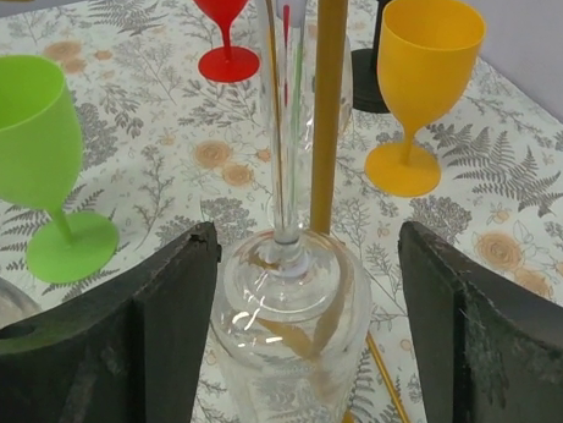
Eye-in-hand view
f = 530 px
Measured along the approach axis, the fingertips are short of the green goblet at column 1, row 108 by 191 mm.
To be in line with the green goblet, the fingertips should slide 220 mm left.
